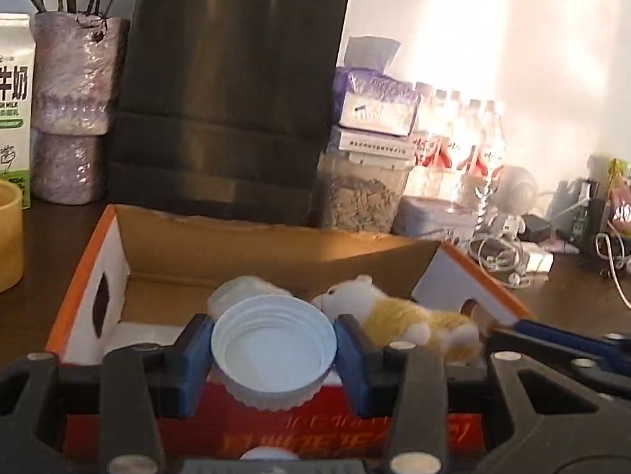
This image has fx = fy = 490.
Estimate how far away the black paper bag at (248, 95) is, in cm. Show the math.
Physical size ≈ 26.0 cm
Edges: (120, 74), (332, 109)
Apparent size = √((332 − 120)² + (109 − 74)²) = 215 px
Distance from the camera = focal length × physical size / apparent size = 490 × 26.0 / 215 = 59.3 cm
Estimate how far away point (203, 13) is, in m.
0.544
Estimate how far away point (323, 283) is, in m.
0.468
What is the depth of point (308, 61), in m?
0.563
